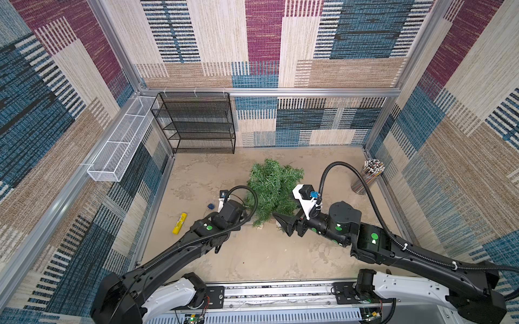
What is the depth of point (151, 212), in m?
1.030
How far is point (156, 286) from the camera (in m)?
0.446
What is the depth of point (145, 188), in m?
1.001
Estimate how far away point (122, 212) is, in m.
0.830
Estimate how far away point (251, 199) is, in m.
0.708
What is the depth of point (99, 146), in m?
0.698
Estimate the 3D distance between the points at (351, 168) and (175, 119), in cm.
93.8
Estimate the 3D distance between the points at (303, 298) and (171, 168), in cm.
91.7
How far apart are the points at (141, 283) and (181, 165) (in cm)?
80.9
